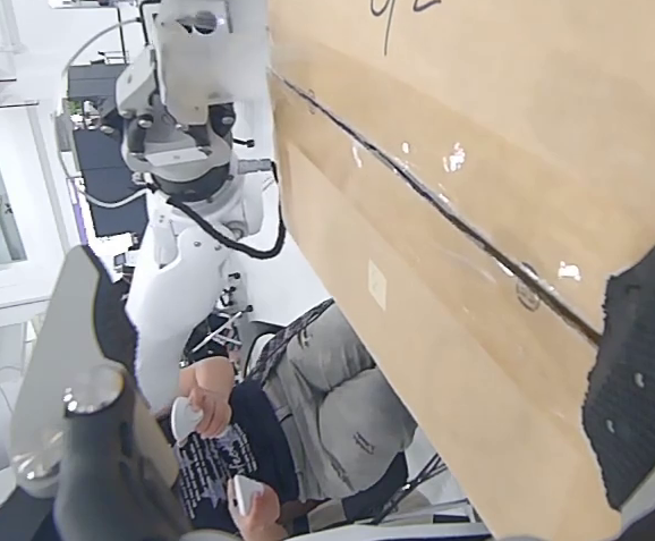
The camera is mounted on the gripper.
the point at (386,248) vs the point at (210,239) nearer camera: the point at (386,248)
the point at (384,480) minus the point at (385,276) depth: 933 mm
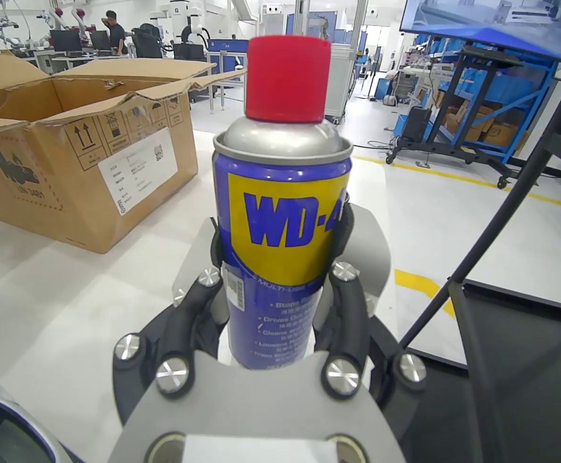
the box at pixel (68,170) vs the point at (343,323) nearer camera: the point at (343,323)
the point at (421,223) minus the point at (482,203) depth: -259 mm
